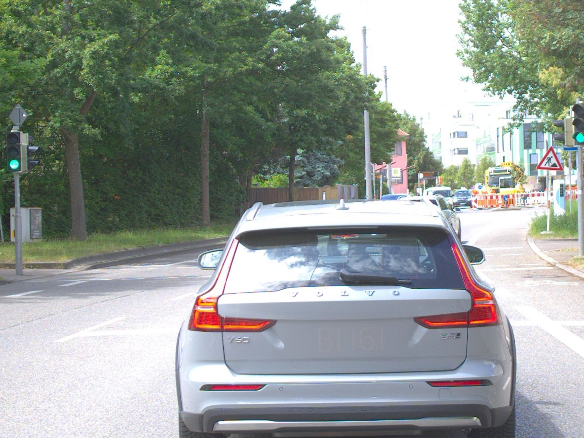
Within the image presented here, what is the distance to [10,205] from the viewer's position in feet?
145

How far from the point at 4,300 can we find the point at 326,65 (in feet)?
92.8

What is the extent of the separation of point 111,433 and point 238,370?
2474 millimetres

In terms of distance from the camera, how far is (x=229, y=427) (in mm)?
6474

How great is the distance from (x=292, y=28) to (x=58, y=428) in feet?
141

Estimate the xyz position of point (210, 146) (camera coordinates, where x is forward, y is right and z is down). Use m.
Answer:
(56.52, -3.51, -3.08)

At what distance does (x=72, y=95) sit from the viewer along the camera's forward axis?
34776 millimetres

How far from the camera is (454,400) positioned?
6354 mm

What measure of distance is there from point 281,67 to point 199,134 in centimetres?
813

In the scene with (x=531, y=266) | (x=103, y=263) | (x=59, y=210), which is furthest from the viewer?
(x=59, y=210)

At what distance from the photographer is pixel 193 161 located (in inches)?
2243

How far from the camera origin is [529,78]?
39.1 meters

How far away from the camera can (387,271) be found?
27.1 feet

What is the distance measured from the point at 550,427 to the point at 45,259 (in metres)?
25.2

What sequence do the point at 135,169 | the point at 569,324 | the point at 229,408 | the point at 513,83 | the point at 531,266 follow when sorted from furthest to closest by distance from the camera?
the point at 135,169 > the point at 513,83 > the point at 531,266 > the point at 569,324 > the point at 229,408

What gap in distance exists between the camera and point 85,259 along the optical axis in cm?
3266

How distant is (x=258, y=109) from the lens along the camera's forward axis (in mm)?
52498

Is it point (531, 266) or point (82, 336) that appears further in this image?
point (531, 266)

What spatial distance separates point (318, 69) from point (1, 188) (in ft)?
42.0

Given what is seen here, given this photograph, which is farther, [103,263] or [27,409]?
[103,263]

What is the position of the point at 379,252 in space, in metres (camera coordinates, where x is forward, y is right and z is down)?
(8.15, 0.54, 0.21)

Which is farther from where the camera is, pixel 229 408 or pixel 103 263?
pixel 103 263

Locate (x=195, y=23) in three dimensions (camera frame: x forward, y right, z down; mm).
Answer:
(38895, -2841, -5729)
